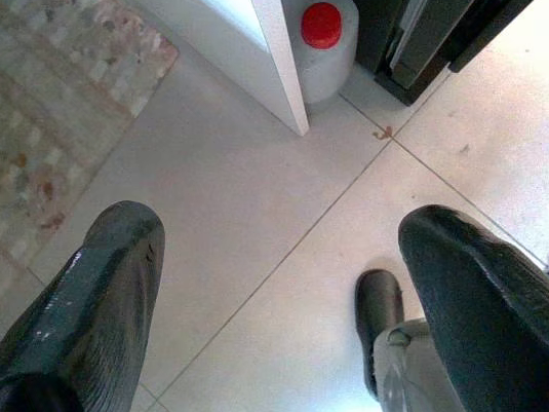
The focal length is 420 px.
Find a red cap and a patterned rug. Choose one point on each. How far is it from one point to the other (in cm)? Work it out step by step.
Red cap: at (321, 37), depth: about 42.4 cm
Patterned rug: at (20, 128), depth: about 76.1 cm
Difference across the image: about 50.1 cm
Depth difference = 76.1 - 42.4 = 33.7 cm
Straight-line distance = sqrt(difference across the image^2 + depth difference^2) = sqrt(50.1^2 + 33.7^2) = 60.4 cm
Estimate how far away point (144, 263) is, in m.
0.084
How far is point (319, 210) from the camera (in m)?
0.654
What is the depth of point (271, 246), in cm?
66.4
